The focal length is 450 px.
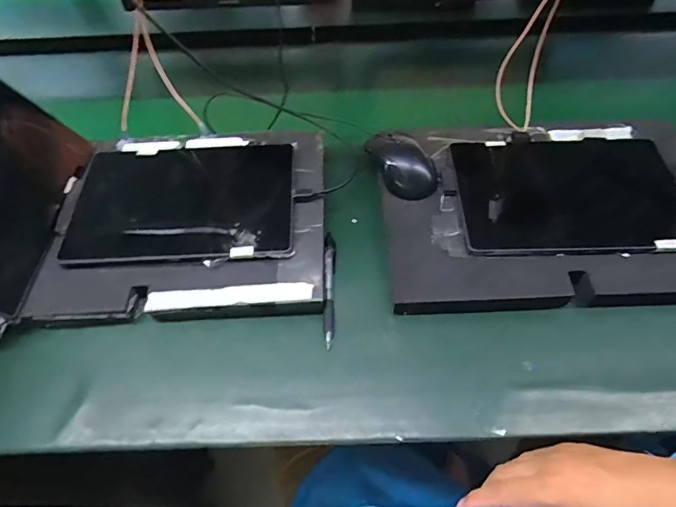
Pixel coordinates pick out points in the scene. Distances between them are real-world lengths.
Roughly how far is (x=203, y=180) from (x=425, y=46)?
26.23 inches

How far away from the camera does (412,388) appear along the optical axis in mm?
426

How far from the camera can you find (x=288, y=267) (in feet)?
1.601

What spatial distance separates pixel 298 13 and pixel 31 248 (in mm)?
774

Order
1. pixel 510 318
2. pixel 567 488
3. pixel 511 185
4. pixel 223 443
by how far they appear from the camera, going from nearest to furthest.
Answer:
pixel 567 488
pixel 223 443
pixel 510 318
pixel 511 185

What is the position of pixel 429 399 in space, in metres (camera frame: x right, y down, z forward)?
(0.086, 0.137, 0.423)

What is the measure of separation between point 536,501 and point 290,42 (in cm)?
85.3

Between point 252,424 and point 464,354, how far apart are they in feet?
0.708

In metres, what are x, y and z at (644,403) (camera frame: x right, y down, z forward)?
(0.292, 0.143, 0.430)

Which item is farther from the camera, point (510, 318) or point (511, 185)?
point (511, 185)

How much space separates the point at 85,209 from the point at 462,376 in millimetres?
457

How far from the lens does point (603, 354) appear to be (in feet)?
1.490

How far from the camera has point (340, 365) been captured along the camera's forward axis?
44.9 centimetres

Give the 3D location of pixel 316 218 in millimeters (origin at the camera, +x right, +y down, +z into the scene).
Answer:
(-25, -41, 529)

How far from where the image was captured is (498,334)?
46.2 centimetres

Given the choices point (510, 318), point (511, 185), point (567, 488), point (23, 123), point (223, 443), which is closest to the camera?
point (567, 488)

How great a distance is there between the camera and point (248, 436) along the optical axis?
1.375 feet

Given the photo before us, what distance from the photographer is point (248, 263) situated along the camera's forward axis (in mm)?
489

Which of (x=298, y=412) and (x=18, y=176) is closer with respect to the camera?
(x=298, y=412)

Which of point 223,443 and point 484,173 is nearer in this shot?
point 223,443

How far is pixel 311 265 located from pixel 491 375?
215 millimetres

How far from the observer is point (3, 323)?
452mm

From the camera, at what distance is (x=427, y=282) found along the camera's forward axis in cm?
49.3
